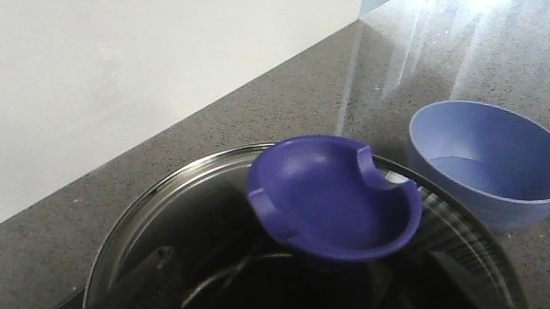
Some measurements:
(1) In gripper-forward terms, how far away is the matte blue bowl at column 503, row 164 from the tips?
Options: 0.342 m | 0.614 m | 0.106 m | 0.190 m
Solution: 0.342 m
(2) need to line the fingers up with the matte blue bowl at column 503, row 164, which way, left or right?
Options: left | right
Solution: right
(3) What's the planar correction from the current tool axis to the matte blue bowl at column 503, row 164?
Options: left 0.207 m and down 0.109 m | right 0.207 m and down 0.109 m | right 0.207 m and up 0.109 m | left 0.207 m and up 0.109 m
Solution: right 0.207 m and down 0.109 m
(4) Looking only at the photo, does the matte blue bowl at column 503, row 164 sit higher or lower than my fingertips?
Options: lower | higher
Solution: higher
